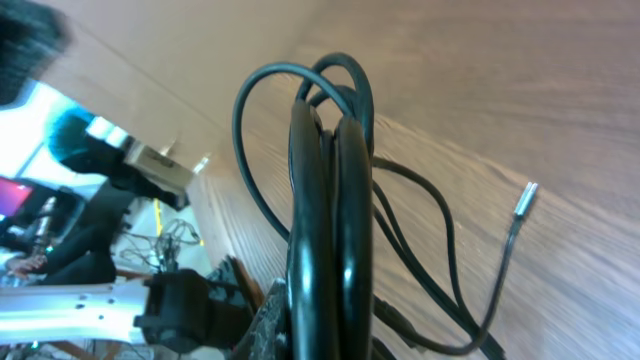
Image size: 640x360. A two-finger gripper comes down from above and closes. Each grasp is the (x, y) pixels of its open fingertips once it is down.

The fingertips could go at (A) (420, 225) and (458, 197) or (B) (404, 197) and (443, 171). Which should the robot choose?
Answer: B

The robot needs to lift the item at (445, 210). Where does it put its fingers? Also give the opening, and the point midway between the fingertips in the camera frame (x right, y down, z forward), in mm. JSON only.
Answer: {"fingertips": [[414, 194], [433, 176]], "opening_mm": 33, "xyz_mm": [137, 9, 417]}

